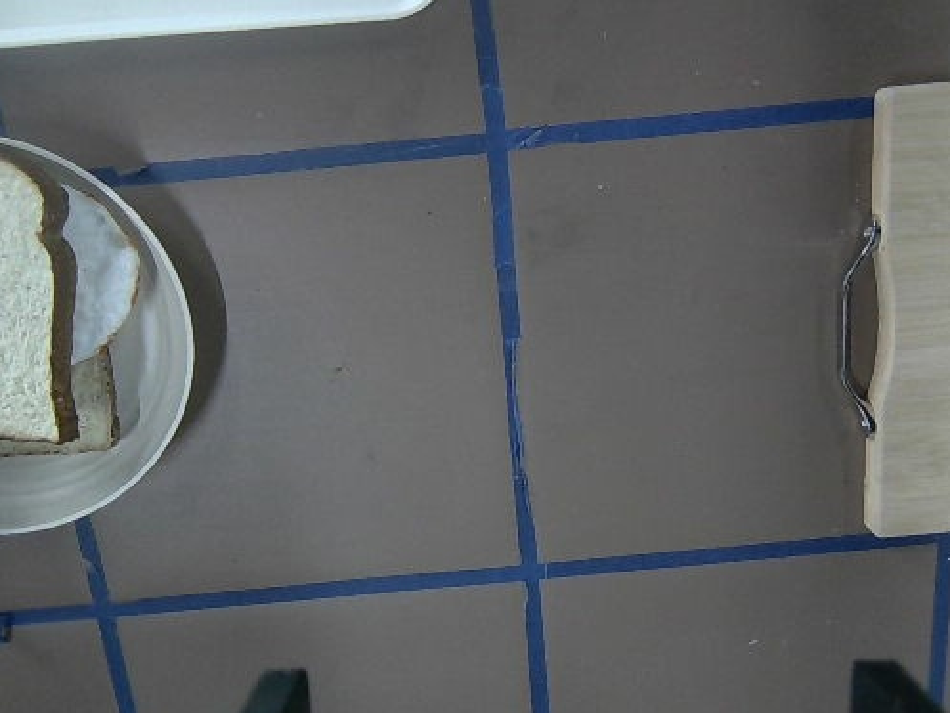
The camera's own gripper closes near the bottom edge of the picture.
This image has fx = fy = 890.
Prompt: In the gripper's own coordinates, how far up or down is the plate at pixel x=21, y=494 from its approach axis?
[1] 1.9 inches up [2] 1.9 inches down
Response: [2] 1.9 inches down

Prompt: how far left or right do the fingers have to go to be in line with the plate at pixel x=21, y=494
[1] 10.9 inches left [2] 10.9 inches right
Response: [1] 10.9 inches left

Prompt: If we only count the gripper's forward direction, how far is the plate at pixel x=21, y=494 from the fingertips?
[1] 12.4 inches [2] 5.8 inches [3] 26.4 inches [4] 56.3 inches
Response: [1] 12.4 inches

